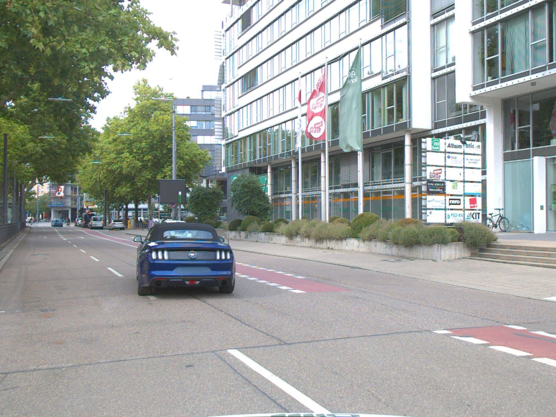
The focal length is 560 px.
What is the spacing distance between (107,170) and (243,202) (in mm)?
47559

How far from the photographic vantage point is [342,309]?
9.67 metres

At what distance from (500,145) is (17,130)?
40.4 metres

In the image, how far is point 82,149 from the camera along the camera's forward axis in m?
59.0

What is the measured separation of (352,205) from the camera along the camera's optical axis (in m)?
45.7

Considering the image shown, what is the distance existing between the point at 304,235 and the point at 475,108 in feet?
40.5

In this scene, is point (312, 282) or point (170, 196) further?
point (170, 196)

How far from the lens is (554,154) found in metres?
26.6

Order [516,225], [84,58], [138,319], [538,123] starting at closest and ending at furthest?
[138,319], [84,58], [516,225], [538,123]

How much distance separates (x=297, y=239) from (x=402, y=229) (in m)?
9.46

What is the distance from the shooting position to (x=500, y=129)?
29060mm

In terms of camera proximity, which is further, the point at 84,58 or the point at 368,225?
the point at 368,225

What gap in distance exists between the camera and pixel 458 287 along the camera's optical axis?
525 inches

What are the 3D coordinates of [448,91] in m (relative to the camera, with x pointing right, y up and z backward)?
(10.66, 7.00, -34.94)

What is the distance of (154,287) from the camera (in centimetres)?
1004

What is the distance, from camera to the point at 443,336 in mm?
7310

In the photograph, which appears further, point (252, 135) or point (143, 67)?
point (252, 135)

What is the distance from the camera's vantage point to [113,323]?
27.1 ft

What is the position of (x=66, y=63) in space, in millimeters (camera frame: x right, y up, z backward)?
(-4871, 3185, -12991)

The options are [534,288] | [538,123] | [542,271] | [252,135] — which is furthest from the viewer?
[252,135]

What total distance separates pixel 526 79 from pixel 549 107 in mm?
3066

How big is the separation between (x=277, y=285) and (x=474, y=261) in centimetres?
835

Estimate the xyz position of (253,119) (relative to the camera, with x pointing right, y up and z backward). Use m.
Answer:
(-2.57, 8.81, -58.12)
